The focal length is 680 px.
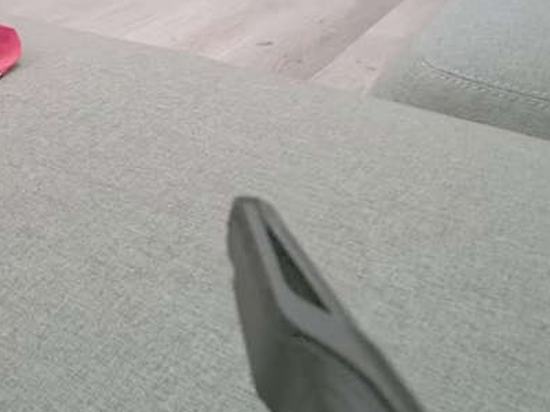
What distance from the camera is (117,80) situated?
1.307 ft

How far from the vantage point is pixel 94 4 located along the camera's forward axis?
1.62 metres

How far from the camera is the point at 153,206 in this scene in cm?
28.2

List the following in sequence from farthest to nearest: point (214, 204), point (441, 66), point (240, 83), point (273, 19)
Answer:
1. point (273, 19)
2. point (441, 66)
3. point (240, 83)
4. point (214, 204)

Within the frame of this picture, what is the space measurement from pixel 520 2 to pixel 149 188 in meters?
0.47

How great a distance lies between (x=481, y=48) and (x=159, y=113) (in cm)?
32.0

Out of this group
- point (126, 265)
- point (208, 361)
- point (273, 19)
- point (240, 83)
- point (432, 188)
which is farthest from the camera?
point (273, 19)

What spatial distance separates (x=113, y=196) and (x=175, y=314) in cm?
7.5

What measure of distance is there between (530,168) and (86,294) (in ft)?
0.73

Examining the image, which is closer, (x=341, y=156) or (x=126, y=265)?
(x=126, y=265)

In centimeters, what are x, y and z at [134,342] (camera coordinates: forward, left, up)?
(22.0, 4.5, -4.5)

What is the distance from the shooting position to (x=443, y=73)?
0.58m

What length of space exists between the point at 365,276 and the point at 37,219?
127 mm

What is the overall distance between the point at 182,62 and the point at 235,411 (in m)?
0.29

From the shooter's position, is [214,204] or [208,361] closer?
[208,361]

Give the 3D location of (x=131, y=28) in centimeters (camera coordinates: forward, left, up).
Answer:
(150.8, 31.7, 40.5)

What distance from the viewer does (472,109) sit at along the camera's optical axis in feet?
1.83

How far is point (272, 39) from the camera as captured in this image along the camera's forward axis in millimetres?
1503

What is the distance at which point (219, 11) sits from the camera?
163.6cm

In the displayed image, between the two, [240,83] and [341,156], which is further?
[240,83]

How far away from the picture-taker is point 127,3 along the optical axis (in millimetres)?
1652

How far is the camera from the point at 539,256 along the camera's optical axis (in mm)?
285

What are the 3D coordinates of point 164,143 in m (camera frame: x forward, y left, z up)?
(0.330, 0.053, 0.030)
